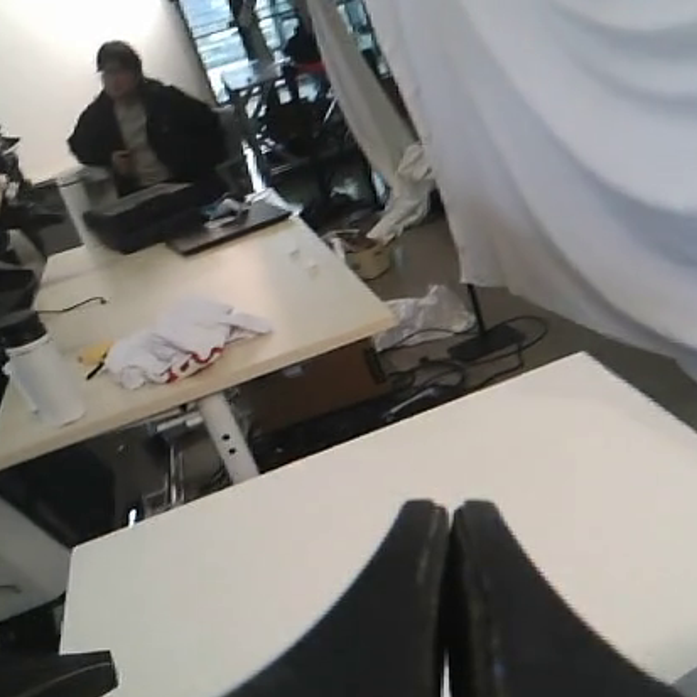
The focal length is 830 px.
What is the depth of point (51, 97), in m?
3.195
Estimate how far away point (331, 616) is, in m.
0.084
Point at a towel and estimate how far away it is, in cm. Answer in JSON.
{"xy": [183, 345], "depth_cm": 143.5}
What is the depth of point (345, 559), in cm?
87.1
